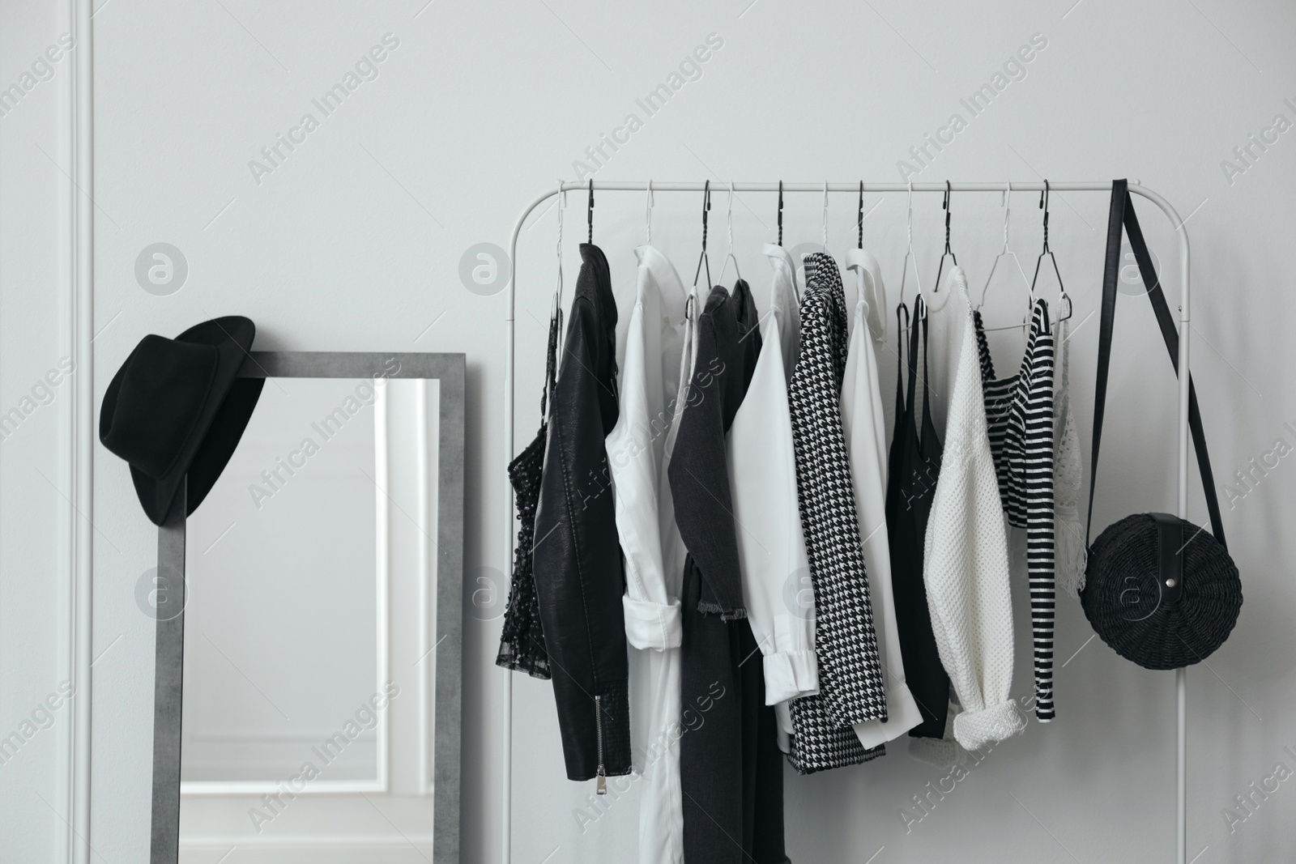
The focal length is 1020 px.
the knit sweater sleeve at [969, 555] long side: 1.8 ft
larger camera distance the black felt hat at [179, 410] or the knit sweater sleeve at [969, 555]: The black felt hat
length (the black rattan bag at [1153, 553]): 2.0 ft
